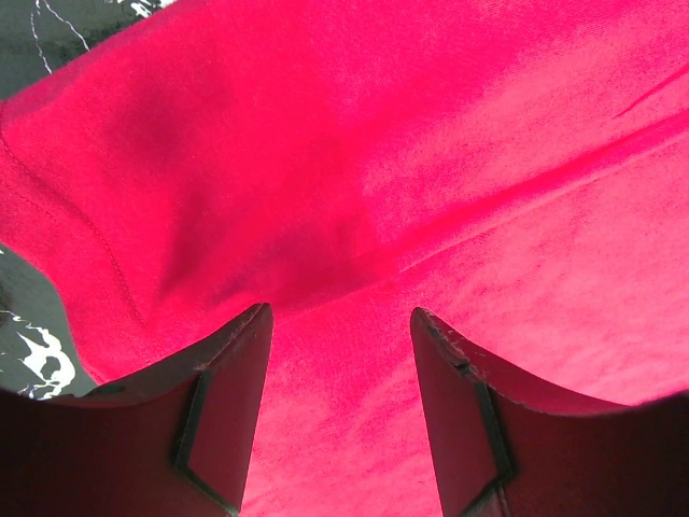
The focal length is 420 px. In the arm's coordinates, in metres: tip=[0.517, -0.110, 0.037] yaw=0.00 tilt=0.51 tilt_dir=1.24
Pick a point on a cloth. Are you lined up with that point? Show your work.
Cloth: at (346, 164)
Going straight down, the gripper lands at: (333, 295)
Offset right in the picture ≈ 0.005 m
Offset up in the picture ≈ 0.051 m
Picture right, in the arm's axes = (cos(yaw), sin(yaw)) = (cos(0.00), sin(0.00)) = (1.000, 0.000)
Picture up, in the arm's axes = (-sin(yaw), cos(yaw)) = (0.000, 1.000)
Move = offset right × picture right + offset up × picture up = 0.005 × (1.000, 0.000) + 0.051 × (0.000, 1.000) = (0.005, 0.051) m
New position = tip + move = (0.517, -0.110) + (0.005, 0.051) = (0.522, -0.059) m
Length of the move = √(0.005² + 0.051²) = 0.051 m
Lined up (within 0.02 m)? 0.051 ≥ 0.02, so no
